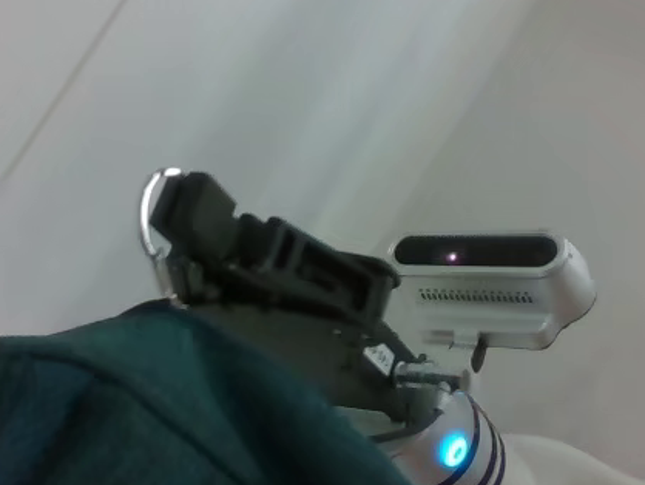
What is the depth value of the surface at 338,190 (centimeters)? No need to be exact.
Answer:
129 cm
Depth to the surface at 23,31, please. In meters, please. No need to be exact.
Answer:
0.58 m
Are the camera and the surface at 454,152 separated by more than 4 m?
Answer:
no
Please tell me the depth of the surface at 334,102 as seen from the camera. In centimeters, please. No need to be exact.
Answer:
110 cm
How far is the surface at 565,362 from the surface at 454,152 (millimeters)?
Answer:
421 mm
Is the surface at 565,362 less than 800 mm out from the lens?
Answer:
no
